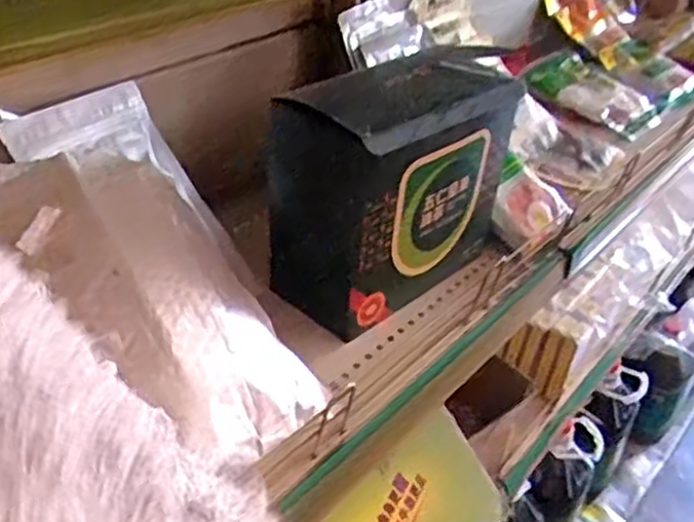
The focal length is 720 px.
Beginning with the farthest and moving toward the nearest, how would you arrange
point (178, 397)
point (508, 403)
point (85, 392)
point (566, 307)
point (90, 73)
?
point (566, 307) > point (508, 403) > point (90, 73) > point (178, 397) > point (85, 392)

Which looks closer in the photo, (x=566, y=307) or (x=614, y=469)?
(x=566, y=307)

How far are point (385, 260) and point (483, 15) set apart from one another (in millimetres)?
785

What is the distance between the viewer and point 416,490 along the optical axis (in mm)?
667

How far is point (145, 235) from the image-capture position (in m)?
0.485

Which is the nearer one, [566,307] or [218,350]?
[218,350]

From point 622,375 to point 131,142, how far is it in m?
1.095

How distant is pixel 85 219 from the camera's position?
46.6cm

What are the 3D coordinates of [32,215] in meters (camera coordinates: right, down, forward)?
(-0.199, -0.029, 0.454)

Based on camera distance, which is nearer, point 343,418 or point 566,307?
point 343,418

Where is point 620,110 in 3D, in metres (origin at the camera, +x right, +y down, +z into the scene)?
(0.376, -0.207, 0.986)

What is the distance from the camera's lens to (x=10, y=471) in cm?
13.8

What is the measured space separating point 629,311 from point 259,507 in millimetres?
1122

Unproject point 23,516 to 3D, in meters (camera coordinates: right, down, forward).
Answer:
(-0.062, 0.049, 0.137)

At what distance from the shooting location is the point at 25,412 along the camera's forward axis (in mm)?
146

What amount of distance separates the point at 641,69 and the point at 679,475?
104.0 centimetres

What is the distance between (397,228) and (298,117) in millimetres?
120

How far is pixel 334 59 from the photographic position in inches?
29.54

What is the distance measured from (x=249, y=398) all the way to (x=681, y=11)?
1322 millimetres

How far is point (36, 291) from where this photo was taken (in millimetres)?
171

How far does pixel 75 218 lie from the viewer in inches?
18.25

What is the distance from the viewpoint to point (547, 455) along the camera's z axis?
4.117 feet

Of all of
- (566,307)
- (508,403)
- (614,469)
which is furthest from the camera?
(614,469)
